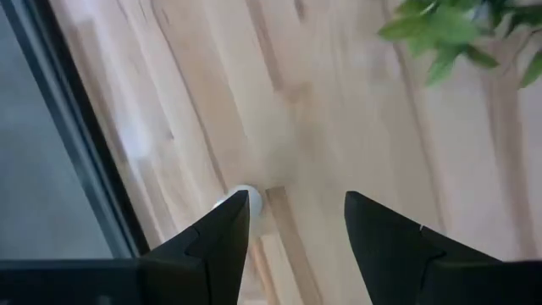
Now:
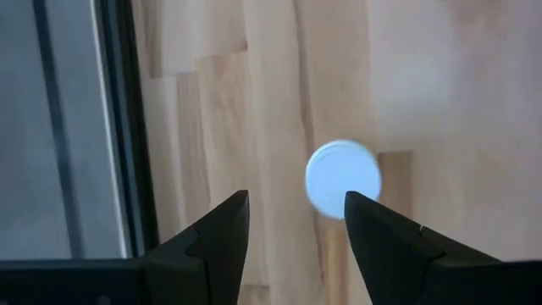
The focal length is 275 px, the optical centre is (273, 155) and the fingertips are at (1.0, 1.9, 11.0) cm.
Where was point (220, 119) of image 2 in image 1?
[169, 183]
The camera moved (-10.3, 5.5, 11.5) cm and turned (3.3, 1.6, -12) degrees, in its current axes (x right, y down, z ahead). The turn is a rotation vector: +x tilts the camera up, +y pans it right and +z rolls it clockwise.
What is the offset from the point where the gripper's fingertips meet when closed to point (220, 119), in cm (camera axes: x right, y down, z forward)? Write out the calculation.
Match in image 1: (169, 183)
Lens distortion: small
With the camera's turn undone = (169, 183) rotated by (-3.3, -1.6, 12) degrees = (154, 176)
Parallax in x = 154 - 220 = -66 px
Pixels from centre = 154 - 273 = -119 px
Depth = (focal length × move right - pixels from centre × move ahead) / parallax = (275 × (-10.3) - (-119) × 11.5) / (-66) = (-2832.5 - (-1368.5)) / (-66) = -1464 / (-66) = 22.2 cm
Right of the camera = (x - centre x) × depth / focal length = (220 - 273) × 22.2 / 275 = -4.3 cm
Down from the camera = (y - centre y) × depth / focal length = (119 - 155) × 22.2 / 275 = -2.9 cm
Offset = (right, down, depth) - fingertips = (-4.3, -2.9, 22.2) - (1.0, 1.9, 11.0) = (-5.3, -4.8, 11.2) cm
Would the fingertips close on that exact spot? no
